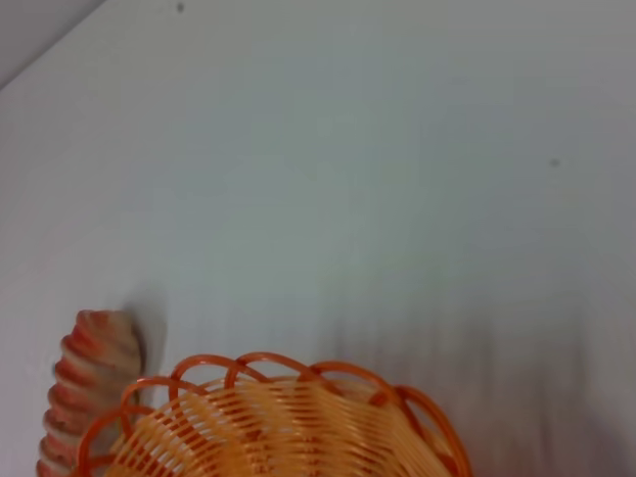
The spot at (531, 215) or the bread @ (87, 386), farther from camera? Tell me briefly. Probably the bread @ (87, 386).
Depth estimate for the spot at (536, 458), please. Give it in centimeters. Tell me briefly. 20.3 centimeters.
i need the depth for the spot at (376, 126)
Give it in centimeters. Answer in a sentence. The depth is 27.7 centimeters.
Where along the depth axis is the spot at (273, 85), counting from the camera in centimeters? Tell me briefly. Estimated at 33.6 centimeters.
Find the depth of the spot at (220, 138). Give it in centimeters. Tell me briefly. Approximately 36.5 centimeters.
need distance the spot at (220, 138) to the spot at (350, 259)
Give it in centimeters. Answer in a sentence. They're about 13.4 centimeters apart.
